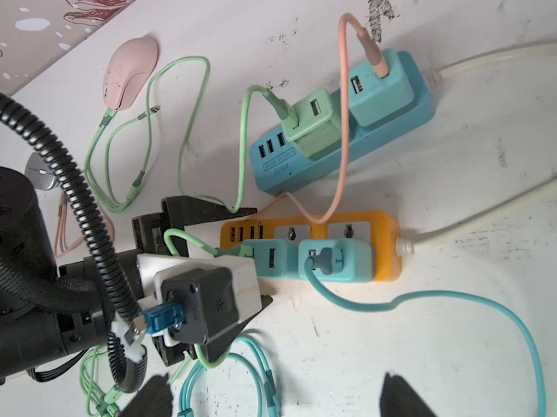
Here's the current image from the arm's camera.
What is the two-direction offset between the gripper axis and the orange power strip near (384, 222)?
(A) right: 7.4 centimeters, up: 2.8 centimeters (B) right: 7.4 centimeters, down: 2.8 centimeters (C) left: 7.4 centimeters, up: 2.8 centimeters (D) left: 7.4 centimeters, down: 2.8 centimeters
(B)
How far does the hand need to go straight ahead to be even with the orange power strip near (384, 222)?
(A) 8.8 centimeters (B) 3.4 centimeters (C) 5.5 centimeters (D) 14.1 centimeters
(D)
